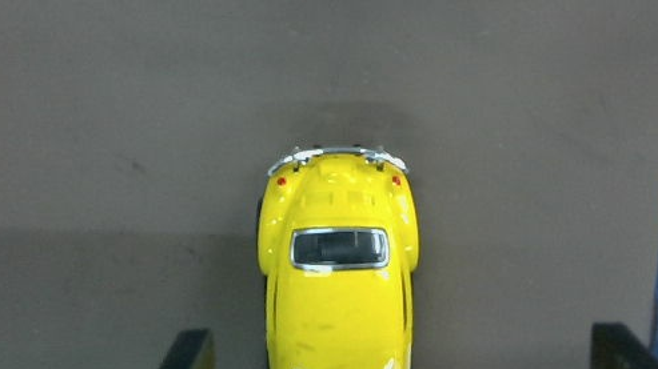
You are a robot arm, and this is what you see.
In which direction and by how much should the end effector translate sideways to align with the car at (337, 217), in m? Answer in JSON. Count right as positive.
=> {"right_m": -0.016}
